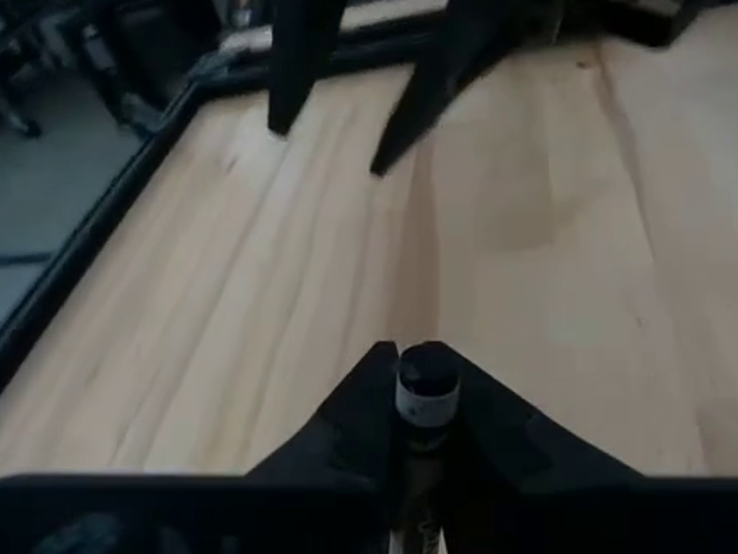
point (710, 48) distance from viewpoint: 40 cm.
point (374, 205) behind point (277, 414) (depth): 10 cm.
point (124, 201) distance from viewpoint: 46 cm.
point (624, 54) camera range: 43 cm.
dist point (436, 431) to point (624, 54): 44 cm.
straight-line distance point (374, 205) to point (277, 414): 16 cm.
